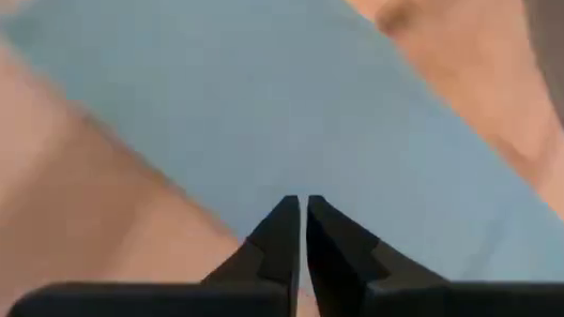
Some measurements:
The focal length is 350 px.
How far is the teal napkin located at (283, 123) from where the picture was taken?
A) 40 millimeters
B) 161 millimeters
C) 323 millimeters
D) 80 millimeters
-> B
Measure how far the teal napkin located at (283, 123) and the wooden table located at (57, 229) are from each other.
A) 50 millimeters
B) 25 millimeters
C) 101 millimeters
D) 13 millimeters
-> C
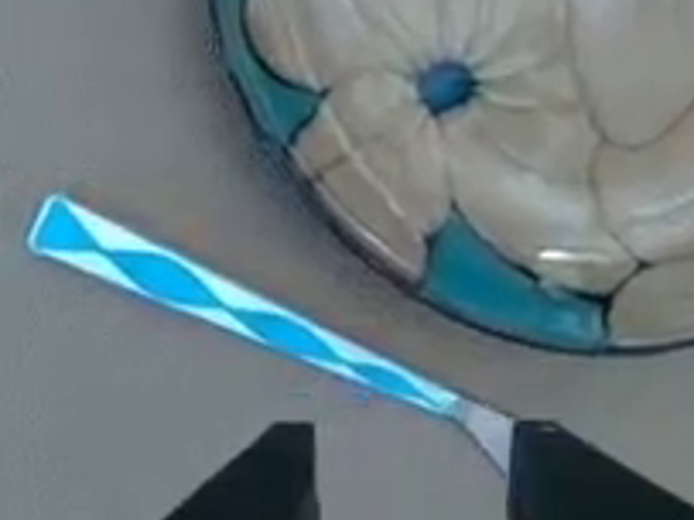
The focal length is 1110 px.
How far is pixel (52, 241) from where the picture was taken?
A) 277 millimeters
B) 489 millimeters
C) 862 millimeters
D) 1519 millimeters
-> A
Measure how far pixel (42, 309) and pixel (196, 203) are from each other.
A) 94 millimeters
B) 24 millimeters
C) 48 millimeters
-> C
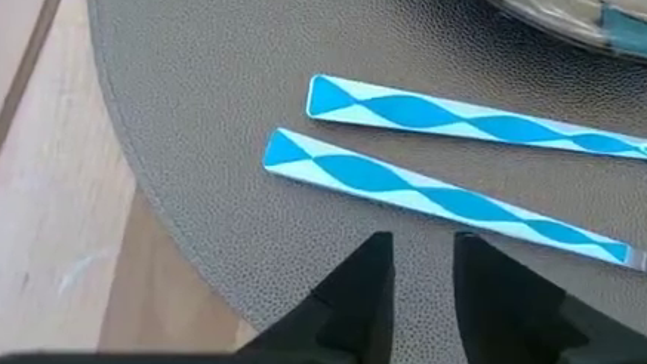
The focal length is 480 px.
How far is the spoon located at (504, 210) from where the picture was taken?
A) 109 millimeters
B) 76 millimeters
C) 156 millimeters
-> C
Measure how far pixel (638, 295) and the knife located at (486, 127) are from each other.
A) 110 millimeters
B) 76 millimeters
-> B
